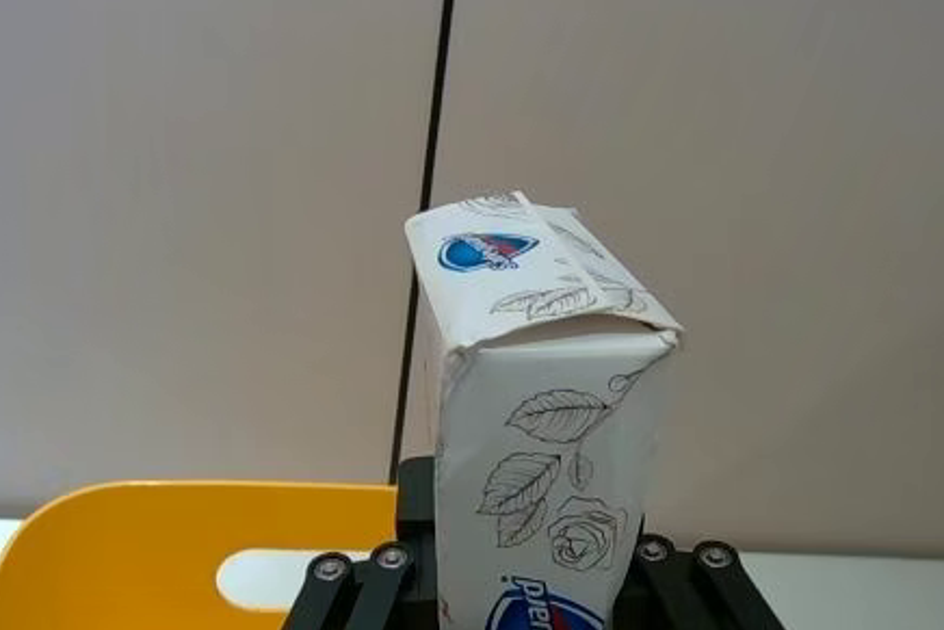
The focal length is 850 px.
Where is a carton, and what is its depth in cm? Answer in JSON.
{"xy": [551, 347], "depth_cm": 11.5}
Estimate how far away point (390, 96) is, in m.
0.35
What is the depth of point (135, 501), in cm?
28.2
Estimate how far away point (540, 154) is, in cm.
37.0
